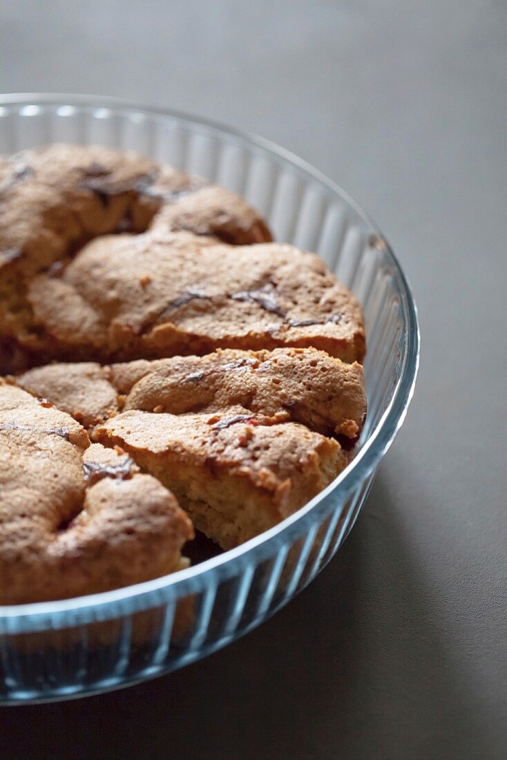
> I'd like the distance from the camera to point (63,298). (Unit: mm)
441
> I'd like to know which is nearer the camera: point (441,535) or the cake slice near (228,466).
cake slice near (228,466)
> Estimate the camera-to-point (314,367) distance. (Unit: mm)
400
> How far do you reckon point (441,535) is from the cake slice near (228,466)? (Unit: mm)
100
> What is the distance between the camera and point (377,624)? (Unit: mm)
398
